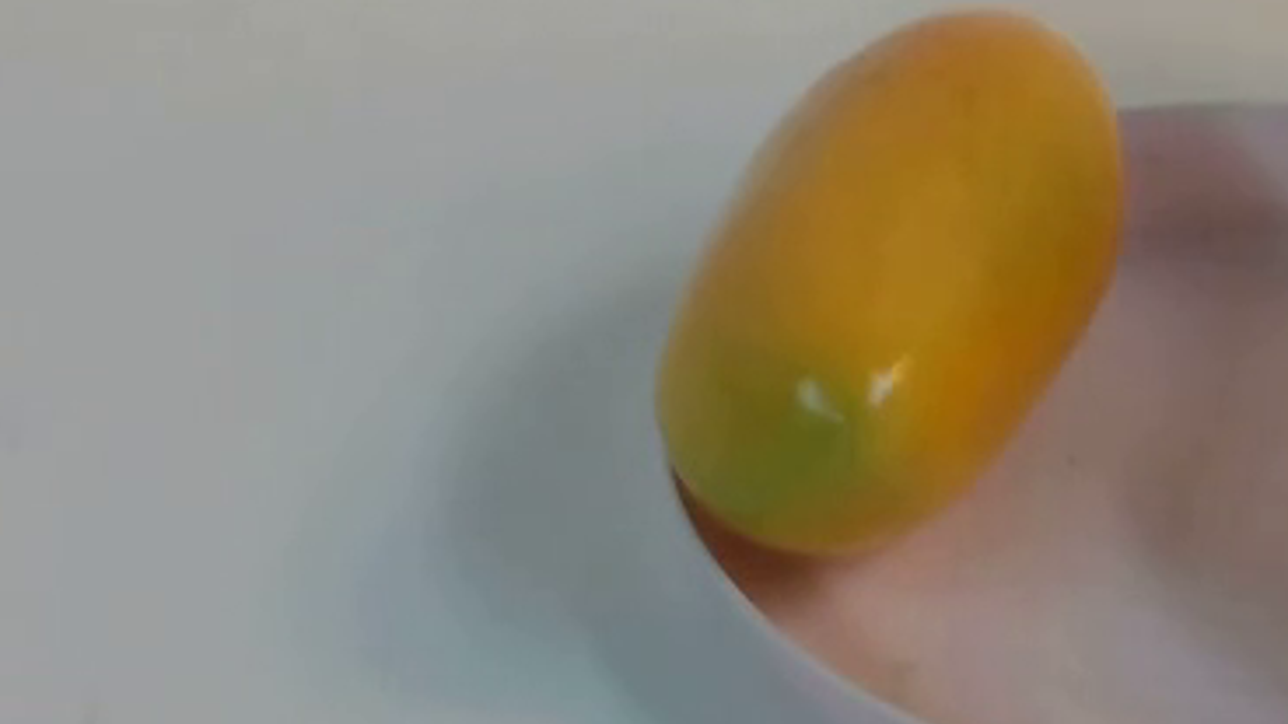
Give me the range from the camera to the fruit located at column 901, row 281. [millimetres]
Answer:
290 millimetres.
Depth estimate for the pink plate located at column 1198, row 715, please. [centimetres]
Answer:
29.5 centimetres.
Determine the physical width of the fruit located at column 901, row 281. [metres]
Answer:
0.053 metres.
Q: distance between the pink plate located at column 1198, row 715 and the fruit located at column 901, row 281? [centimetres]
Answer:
7.3 centimetres.
